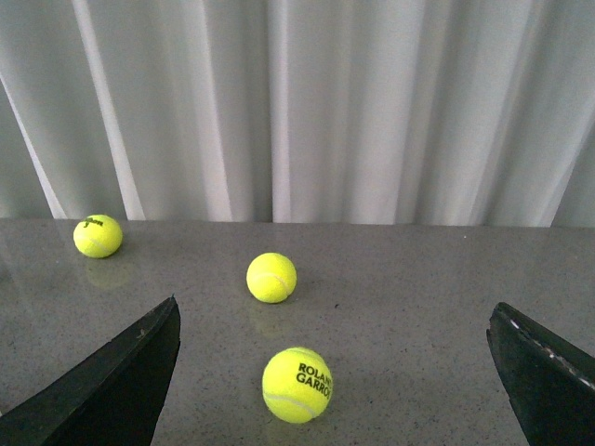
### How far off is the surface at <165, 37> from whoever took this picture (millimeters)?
About 564mm from the camera.

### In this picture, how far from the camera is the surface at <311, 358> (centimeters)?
It's about 35.1cm away.

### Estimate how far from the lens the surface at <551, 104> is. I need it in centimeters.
Close to 61.0cm.

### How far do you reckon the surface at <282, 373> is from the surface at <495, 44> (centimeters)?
It's about 55.3cm.

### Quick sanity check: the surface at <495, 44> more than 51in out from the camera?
no

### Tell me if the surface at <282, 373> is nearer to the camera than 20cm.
no

